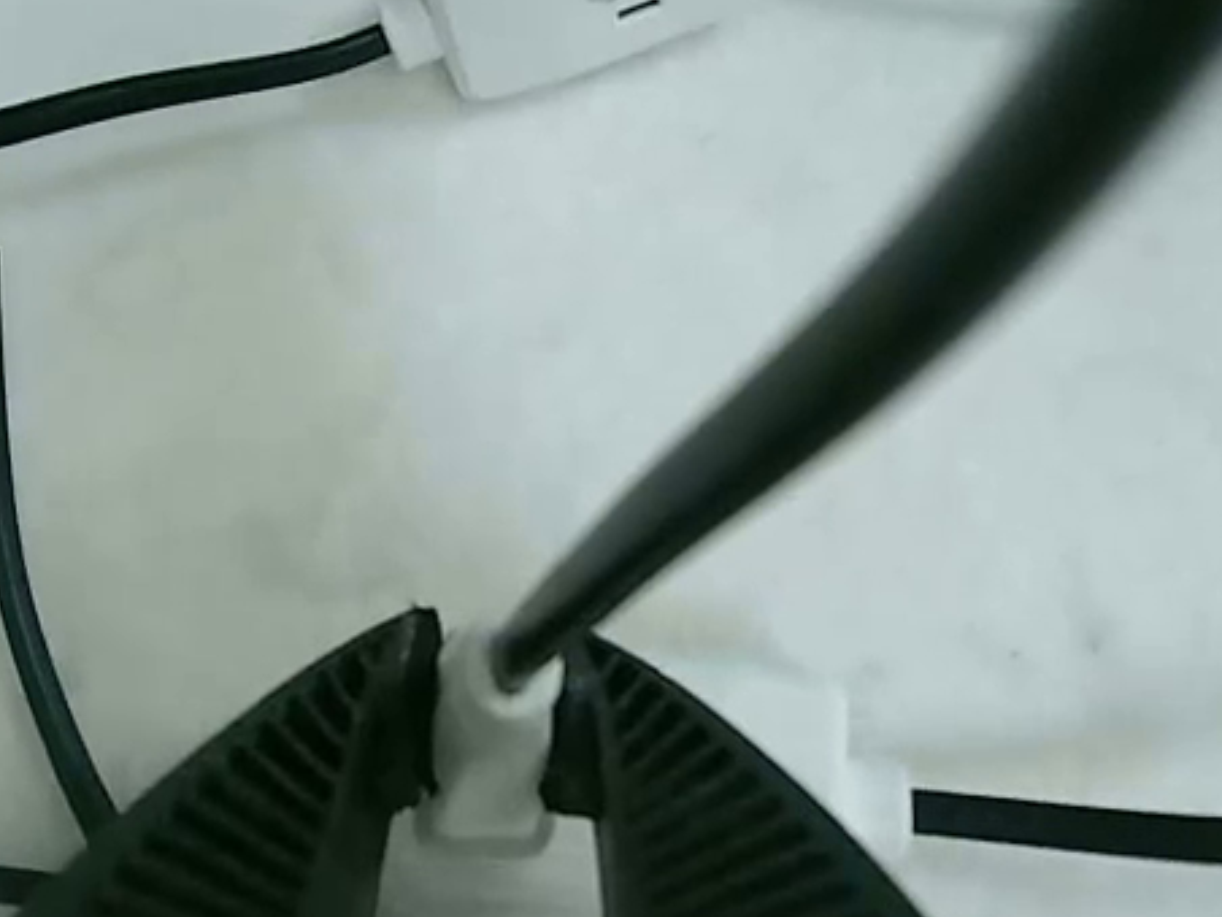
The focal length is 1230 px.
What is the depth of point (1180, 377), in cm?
16.1
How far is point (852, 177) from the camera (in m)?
0.174
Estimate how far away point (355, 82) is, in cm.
18.5
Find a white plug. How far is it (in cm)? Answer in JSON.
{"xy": [487, 766], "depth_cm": 12.3}
